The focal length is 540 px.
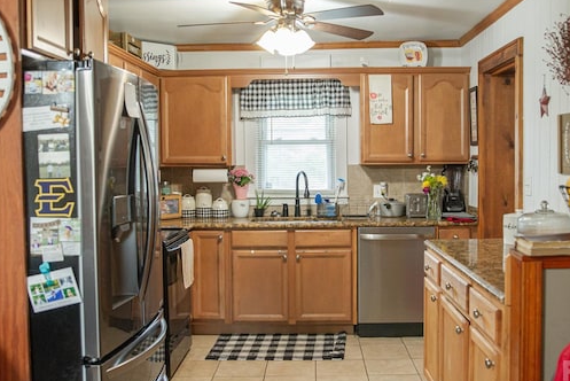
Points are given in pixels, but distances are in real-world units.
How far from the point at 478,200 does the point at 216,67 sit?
8.51 ft

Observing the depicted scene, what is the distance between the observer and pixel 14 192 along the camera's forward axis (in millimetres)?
2043

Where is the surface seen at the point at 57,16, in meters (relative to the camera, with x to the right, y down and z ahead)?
(-0.96, -0.73, 2.31)

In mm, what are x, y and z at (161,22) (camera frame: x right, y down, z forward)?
(-944, -1285, 4142)

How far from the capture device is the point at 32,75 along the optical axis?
6.67 feet

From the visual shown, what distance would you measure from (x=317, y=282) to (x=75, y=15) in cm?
267

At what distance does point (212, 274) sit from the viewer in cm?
440

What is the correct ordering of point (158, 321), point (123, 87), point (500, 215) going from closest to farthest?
1. point (123, 87)
2. point (158, 321)
3. point (500, 215)

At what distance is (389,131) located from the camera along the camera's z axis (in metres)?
4.57

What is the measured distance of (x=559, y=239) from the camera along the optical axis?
69.6 inches

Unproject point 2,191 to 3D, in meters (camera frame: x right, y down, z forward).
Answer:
(-1.04, 0.00, 2.05)

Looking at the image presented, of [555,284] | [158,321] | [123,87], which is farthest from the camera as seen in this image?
[158,321]

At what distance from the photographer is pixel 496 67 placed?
3825 mm

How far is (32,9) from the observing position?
2.06m

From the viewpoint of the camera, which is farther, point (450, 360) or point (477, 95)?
point (477, 95)

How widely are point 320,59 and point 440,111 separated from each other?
3.90 ft

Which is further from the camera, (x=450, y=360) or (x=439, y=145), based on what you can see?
(x=439, y=145)

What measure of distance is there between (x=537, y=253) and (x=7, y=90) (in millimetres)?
1949

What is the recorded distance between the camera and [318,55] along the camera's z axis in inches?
192

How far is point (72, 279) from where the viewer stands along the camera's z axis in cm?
208

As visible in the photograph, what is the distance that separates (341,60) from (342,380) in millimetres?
2778

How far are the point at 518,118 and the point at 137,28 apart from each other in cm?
295

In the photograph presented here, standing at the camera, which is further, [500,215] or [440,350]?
[500,215]
